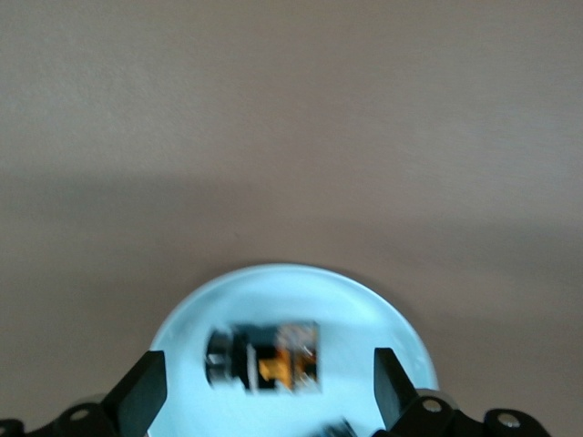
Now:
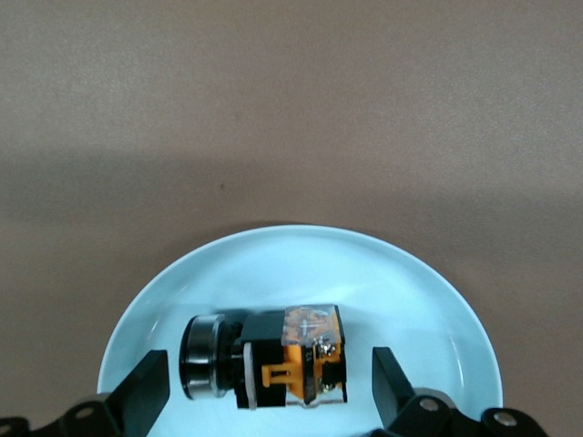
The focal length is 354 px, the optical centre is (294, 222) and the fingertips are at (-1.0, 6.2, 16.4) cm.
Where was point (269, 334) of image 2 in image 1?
[267, 342]
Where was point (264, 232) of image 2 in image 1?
[264, 270]
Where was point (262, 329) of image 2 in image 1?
[262, 338]
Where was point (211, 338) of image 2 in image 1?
[226, 343]
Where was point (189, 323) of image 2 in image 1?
[211, 333]
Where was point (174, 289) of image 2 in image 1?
[199, 309]
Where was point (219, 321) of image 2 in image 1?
[232, 332]
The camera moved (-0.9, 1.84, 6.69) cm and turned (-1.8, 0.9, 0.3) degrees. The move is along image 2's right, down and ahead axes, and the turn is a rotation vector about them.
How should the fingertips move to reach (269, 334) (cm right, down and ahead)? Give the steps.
Match in image 1: (267, 342)
Lens distortion: small
Corrected for the turn = (267, 342) rotated by (1.8, -0.9, -0.3) degrees = (262, 330)
Disparity in x = 262 − 269 = -7 px, too small to triangulate
Depth by eye ≈ 14.2 cm
Right of the camera = (x − centre x) × depth ÷ focal length = (269 − 294) × 14.2 ÷ 354 = -1.0 cm
Down from the camera = (y − centre y) × depth ÷ focal length = (334 − 222) × 14.2 ÷ 354 = 4.5 cm
Offset = (right, down, depth) − fingertips = (-1.0, 4.5, 14.2) − (-1.0, 6.2, 16.4) = (0.0, -1.7, -2.2) cm
Between the fingers? no
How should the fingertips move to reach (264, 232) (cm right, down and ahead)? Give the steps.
Match in image 1: (264, 270)
Lens distortion: small
Corrected for the turn = (264, 270) rotated by (1.8, -0.9, -0.3) degrees = (259, 259)
Disparity in y = 259 − 232 = 27 px
Pixels from centre = 259 − 222 = 37 px
Depth = (focal length × move down − pixels from centre × move ahead) ÷ disparity = (354 × 1.84 − 37 × 6.69) ÷ 27 = (651.36 − 247.53) ÷ 27 = 403.83 ÷ 27 = 15.0 cm
Right of the camera = (x − centre x) × depth ÷ focal length = (264 − 294) × 15.0 ÷ 354 = -1.3 cm
Down from the camera = (y − centre y) × depth ÷ focal length = (232 − 222) × 15.0 ÷ 354 = 0.4 cm
Offset = (right, down, depth) − fingertips = (-1.3, 0.4, 15.0) − (-1.0, 6.2, 16.4) = (-0.3, -5.8, -1.4) cm
Between the fingers? no
